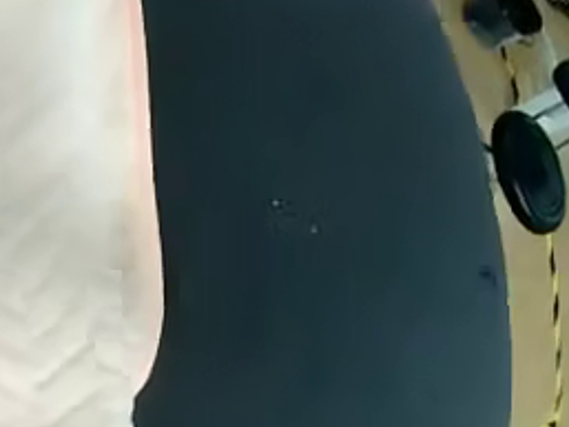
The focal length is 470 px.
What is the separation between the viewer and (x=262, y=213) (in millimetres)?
234

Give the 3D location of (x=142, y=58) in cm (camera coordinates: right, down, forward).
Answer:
(-6.5, -7.9, 21.7)

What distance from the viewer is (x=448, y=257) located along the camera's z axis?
0.944ft

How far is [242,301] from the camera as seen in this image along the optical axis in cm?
21.9

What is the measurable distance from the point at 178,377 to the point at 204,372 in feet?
0.042

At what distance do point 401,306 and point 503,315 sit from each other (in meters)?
0.103

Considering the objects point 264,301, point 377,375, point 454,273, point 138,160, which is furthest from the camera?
point 454,273

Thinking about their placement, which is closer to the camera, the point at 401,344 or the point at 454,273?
the point at 401,344

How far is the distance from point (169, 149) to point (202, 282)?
6.6cm

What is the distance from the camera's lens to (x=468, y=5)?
172.5cm

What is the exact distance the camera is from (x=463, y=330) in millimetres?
282

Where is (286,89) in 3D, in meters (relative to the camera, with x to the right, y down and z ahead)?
(0.004, -0.070, 0.261)

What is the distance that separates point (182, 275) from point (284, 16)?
175 millimetres

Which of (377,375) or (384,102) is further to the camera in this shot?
(384,102)

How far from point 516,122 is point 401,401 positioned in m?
1.066

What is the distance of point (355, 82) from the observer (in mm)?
287

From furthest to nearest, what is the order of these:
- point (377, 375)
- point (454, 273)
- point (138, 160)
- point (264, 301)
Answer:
point (454, 273) → point (377, 375) → point (264, 301) → point (138, 160)

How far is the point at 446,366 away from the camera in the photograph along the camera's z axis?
0.270 meters

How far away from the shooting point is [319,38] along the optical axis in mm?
285

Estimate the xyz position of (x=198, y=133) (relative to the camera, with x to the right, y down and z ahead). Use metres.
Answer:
(-0.042, -0.040, 0.230)

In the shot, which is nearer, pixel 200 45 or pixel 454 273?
pixel 200 45

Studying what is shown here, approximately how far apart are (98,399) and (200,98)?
0.156 m

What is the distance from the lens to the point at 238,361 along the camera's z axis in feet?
0.691
